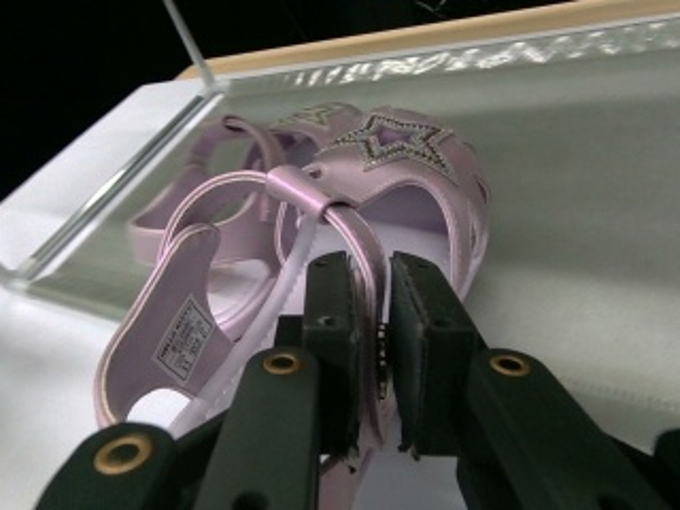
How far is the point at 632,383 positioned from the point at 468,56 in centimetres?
24.7

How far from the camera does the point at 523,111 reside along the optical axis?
26.4 cm

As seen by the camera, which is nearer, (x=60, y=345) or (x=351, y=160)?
(x=351, y=160)

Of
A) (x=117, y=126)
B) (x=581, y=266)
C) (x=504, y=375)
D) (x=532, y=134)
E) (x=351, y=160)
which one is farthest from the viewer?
(x=117, y=126)

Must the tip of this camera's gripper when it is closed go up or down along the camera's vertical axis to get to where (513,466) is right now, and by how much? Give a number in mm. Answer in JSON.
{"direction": "down", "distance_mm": 16}

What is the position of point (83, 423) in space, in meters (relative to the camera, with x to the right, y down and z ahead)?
(-0.126, 0.083, 0.219)

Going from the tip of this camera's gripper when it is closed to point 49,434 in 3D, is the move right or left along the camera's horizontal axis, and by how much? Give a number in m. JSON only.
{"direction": "left", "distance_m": 0.149}

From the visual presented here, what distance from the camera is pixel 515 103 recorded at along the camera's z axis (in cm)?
27.2

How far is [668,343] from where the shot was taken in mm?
156

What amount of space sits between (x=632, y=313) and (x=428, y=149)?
0.095m

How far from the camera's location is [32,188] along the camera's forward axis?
0.452 m

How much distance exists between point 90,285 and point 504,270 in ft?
0.827

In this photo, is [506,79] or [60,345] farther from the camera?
[506,79]

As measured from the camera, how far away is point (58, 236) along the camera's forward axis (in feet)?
1.143

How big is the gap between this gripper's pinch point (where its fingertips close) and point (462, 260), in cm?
3.8

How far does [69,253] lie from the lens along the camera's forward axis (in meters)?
0.332

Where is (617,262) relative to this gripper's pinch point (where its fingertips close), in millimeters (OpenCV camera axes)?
(103, -6, 69)

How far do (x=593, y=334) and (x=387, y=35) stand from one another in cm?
33.8

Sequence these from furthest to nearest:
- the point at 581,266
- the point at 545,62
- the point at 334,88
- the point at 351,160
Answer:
the point at 334,88 > the point at 545,62 > the point at 581,266 > the point at 351,160

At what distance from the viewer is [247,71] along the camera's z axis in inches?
17.79

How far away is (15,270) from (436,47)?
349 mm

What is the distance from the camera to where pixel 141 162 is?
1.280 ft

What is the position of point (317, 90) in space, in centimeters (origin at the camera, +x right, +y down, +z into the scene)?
(-1.8, -13.3, 37.1)

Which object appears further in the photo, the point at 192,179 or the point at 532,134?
the point at 532,134

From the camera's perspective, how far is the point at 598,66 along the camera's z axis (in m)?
0.268

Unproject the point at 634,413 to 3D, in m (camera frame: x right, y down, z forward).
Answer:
(0.090, 0.049, 0.145)

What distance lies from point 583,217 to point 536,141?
0.060m
